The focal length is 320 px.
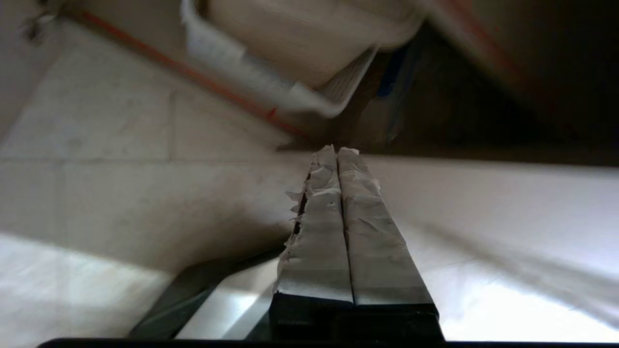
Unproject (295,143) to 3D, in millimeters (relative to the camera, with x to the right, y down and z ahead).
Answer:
(-29, -73, 631)

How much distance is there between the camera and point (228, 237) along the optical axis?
711mm

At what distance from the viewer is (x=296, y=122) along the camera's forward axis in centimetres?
65.7

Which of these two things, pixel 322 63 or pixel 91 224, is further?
pixel 91 224

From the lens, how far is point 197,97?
56.3 cm

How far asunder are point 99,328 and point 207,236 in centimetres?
26.6

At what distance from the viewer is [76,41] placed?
493mm

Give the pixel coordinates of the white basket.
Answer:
(252,79)

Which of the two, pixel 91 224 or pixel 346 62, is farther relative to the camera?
pixel 91 224

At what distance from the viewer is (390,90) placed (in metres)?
0.52

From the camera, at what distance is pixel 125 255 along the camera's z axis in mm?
622

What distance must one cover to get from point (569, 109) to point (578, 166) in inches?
9.80

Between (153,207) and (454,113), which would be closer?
(454,113)

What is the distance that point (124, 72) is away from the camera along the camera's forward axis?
0.59m

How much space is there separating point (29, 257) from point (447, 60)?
81.7cm

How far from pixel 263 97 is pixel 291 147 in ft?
0.36

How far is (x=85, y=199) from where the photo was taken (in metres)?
0.58

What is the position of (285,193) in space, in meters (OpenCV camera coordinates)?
(-0.058, 0.032, 0.762)
